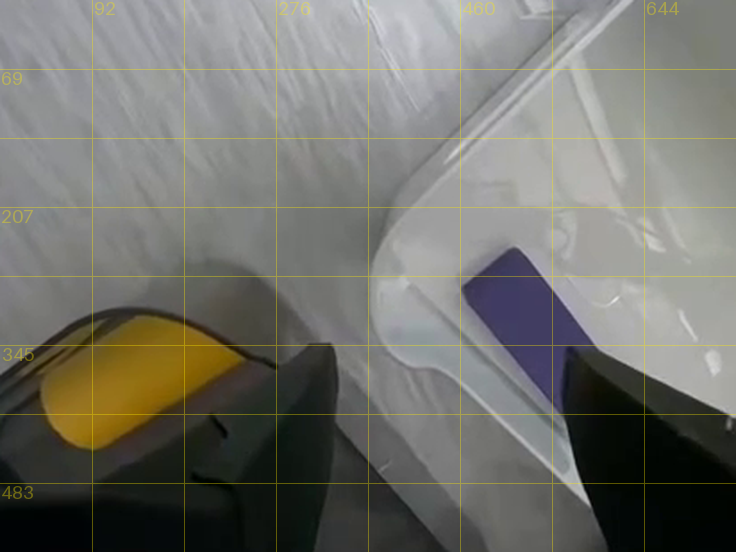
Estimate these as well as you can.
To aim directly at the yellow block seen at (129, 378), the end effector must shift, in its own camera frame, down.
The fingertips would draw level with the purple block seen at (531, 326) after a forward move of 8.6 centimeters.
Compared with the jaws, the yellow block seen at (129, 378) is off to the left.
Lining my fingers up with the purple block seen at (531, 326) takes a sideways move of 3.3 centimeters right.
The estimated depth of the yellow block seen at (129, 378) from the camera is 17.3 centimeters.
